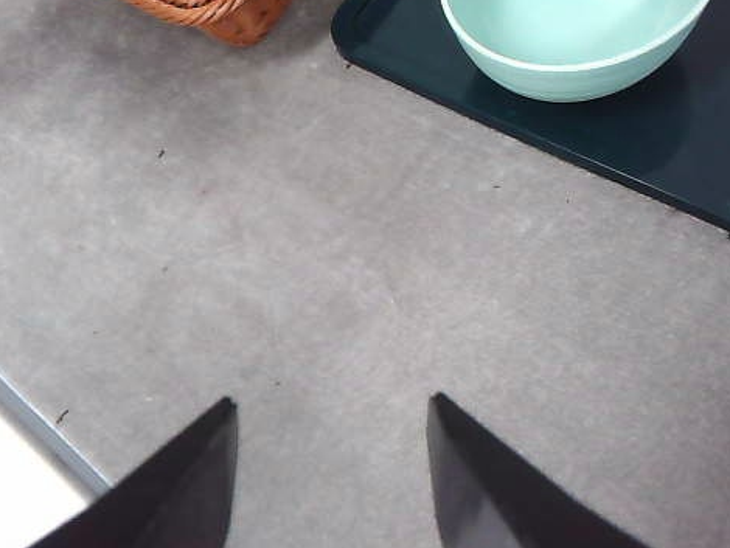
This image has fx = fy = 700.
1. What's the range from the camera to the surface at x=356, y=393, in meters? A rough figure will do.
~0.32 meters
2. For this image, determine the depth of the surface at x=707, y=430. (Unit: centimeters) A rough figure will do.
~28 centimeters
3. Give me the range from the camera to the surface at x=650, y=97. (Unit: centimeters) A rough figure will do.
~34 centimeters
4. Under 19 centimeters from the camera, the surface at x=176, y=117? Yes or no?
no
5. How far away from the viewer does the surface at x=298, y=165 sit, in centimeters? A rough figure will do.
~38 centimeters
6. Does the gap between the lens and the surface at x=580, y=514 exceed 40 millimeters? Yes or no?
yes
